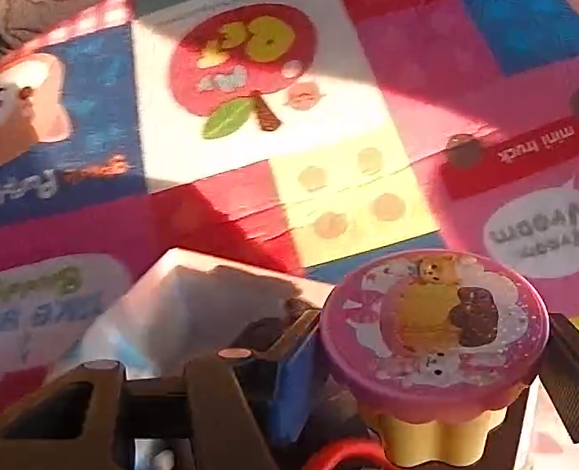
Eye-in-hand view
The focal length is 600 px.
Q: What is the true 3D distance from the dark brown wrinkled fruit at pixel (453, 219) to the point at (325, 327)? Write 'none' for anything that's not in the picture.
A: none
